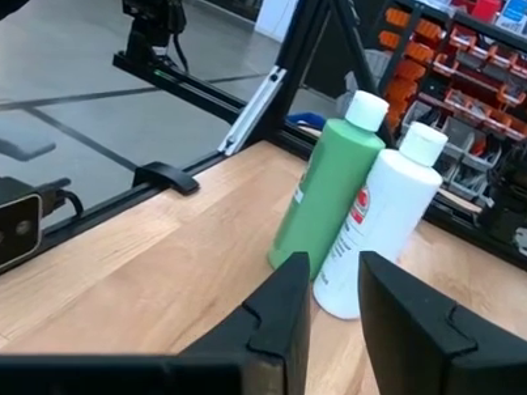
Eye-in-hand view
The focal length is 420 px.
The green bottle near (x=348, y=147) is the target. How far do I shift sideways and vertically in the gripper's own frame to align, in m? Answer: Right by 0.032 m and down by 0.021 m.
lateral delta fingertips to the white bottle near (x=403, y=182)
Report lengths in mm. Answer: Right by 66 mm.
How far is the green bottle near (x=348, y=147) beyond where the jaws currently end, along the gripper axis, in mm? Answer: 210 mm.
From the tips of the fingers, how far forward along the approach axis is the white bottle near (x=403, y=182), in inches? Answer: 7.0 in.
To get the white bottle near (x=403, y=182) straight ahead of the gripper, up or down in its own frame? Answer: Down.
